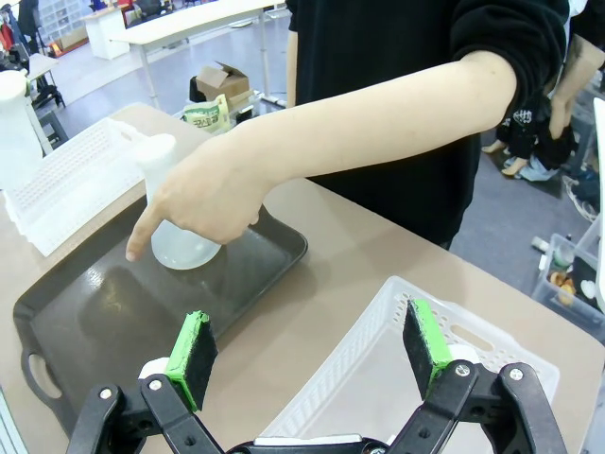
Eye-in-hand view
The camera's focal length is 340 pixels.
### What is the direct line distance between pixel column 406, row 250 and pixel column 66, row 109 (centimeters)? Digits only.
405.4

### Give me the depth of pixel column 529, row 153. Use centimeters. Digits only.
181.5

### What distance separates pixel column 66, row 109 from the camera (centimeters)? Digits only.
302.1

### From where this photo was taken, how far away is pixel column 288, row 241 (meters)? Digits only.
0.466

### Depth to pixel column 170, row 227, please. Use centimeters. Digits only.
40.5

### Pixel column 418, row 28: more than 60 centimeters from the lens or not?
No.

